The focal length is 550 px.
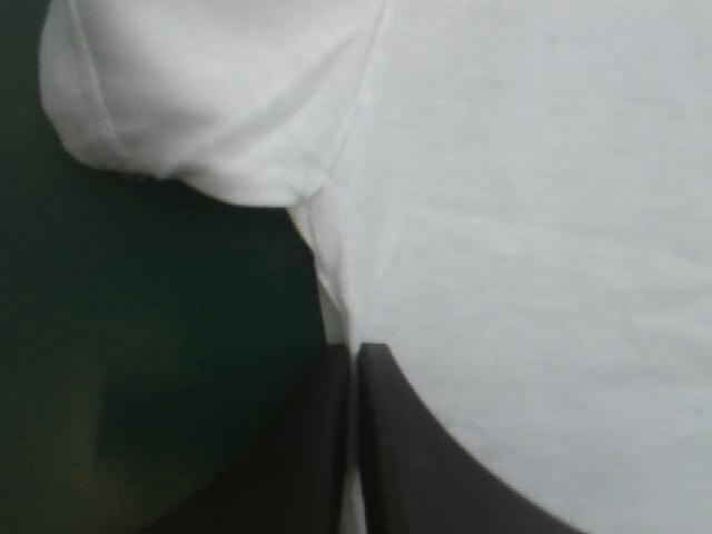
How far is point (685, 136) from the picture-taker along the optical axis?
12.6 centimetres

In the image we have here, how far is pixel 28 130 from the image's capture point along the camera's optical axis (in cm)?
11.8

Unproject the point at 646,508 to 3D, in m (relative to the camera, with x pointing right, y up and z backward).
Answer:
(0.064, -0.059, -0.121)

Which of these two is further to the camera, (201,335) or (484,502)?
(201,335)

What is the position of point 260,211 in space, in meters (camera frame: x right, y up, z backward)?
(-0.020, 0.006, -0.121)

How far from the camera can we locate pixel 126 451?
0.383ft

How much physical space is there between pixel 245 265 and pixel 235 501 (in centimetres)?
6.2

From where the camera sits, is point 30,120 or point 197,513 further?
point 30,120

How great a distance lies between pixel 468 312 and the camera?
0.125m

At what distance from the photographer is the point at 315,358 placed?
0.107 metres

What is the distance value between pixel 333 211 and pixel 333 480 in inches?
2.46

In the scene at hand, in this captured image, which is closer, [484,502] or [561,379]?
[484,502]

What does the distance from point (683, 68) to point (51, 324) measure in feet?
0.486

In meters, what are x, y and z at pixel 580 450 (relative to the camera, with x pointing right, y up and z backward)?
(0.050, -0.046, -0.121)

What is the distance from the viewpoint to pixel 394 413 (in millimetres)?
87

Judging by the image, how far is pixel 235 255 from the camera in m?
0.120

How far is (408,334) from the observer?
0.124 meters

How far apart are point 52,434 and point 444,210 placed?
0.314 ft

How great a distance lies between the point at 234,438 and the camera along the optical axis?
0.388 feet

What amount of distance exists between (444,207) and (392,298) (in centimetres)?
2.5

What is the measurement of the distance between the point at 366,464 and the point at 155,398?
0.155 feet
